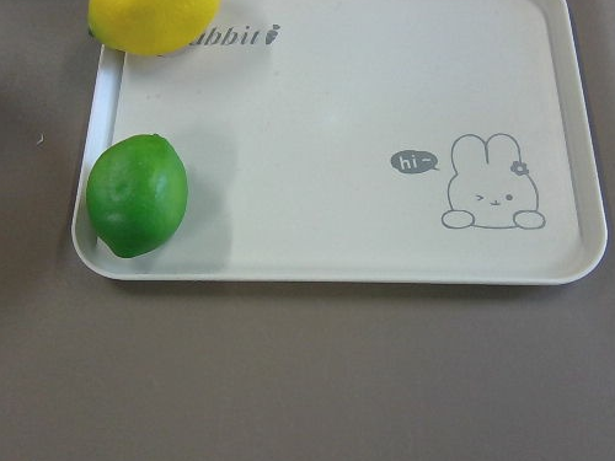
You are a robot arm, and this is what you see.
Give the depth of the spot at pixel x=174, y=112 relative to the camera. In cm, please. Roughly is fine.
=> Approximately 37 cm
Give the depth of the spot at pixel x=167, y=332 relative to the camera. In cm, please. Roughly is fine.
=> Approximately 32 cm
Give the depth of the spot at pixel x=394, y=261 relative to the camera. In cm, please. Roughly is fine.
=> Approximately 33 cm
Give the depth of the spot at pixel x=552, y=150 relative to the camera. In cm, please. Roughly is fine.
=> Approximately 36 cm
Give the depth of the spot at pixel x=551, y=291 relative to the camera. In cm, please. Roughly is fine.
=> Approximately 33 cm
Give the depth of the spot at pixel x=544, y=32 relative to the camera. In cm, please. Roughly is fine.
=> Approximately 38 cm
